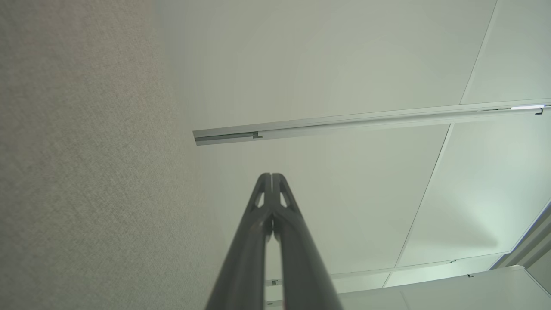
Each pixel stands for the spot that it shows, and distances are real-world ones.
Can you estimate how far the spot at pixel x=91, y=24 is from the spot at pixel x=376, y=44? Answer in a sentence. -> My estimate is 506 mm.
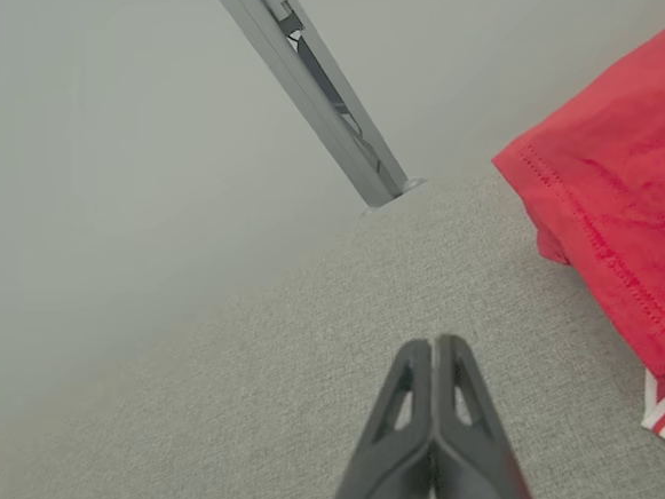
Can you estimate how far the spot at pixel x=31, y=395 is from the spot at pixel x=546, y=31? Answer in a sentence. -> My estimate is 974 mm.
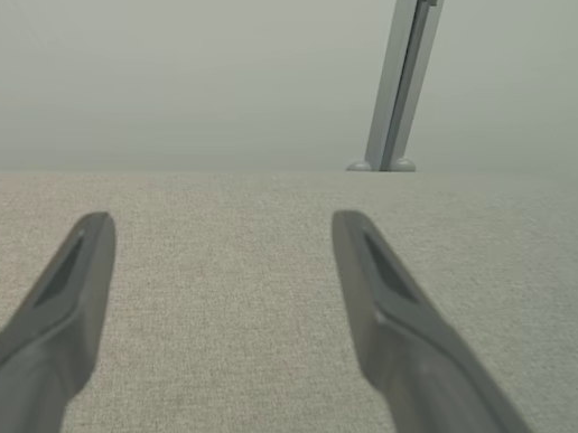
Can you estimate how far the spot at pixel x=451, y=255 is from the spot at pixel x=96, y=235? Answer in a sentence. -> My estimate is 331 mm.
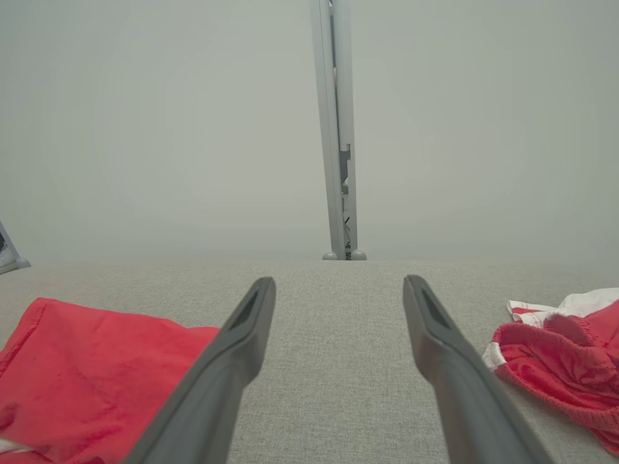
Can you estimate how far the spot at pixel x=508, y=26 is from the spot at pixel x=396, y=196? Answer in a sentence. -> My estimate is 380 mm.
